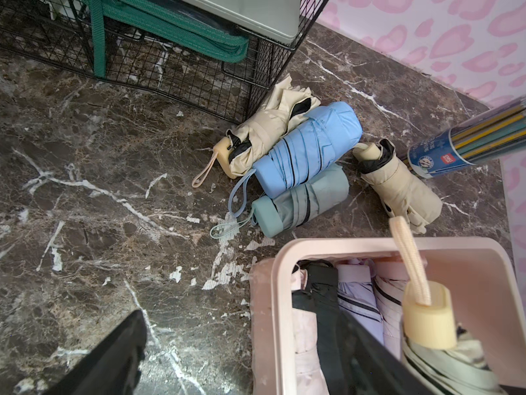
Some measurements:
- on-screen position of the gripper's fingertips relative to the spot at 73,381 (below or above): Above
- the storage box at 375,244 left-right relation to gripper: Right
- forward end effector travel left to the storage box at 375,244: 0.101 metres
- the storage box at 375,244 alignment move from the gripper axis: Right 0.126 metres, then down 0.041 metres
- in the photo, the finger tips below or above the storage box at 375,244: Below
